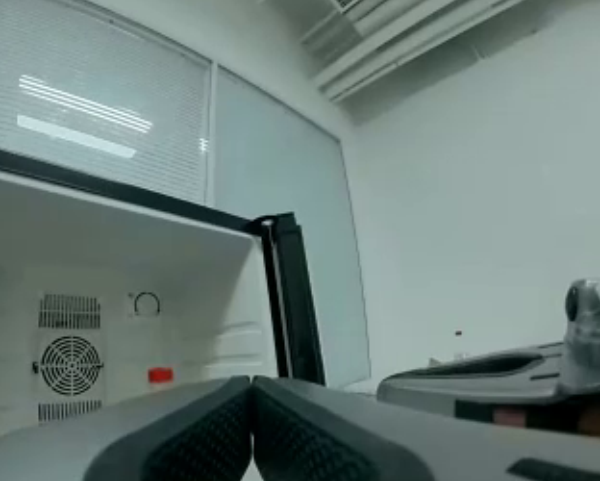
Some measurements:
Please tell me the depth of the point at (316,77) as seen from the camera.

~1945 mm.

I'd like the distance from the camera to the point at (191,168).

~1054 mm.

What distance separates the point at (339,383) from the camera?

~1419 mm.

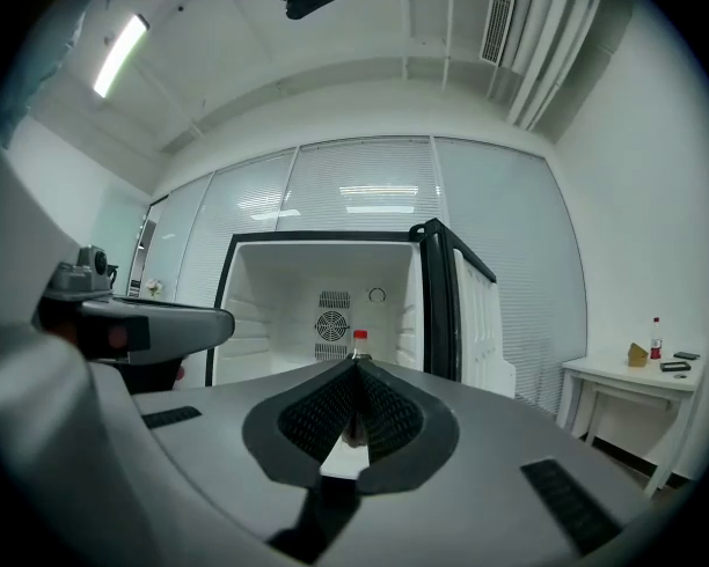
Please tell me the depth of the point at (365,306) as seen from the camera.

~489 mm.

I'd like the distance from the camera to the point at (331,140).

~1146 mm.

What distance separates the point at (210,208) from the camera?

~1309 mm.

